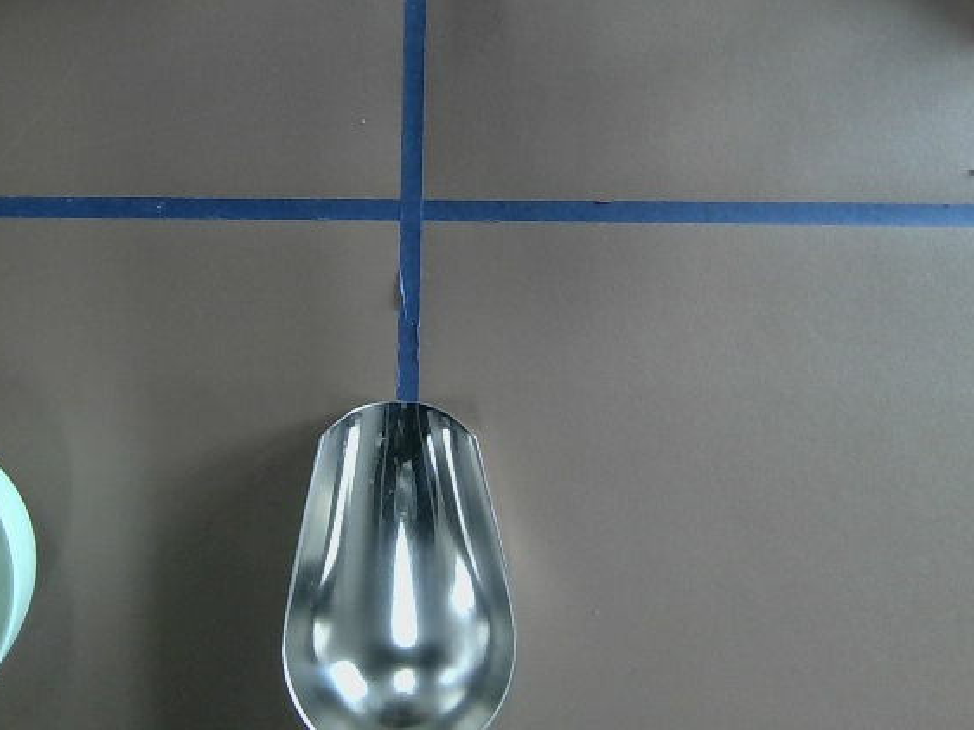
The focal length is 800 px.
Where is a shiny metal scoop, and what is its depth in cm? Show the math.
Position in the image: (398, 635)
Edge pixels: (294, 565), (504, 565)
Size in pixels = 504 - 294 = 210 px
Real size ≈ 9.2 cm
Depth = focal length * real size / size in pixels = 800 * 9.2 / 210 = 35.0 cm
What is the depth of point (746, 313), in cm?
37.2
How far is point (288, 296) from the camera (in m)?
0.377
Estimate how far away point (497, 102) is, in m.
0.376
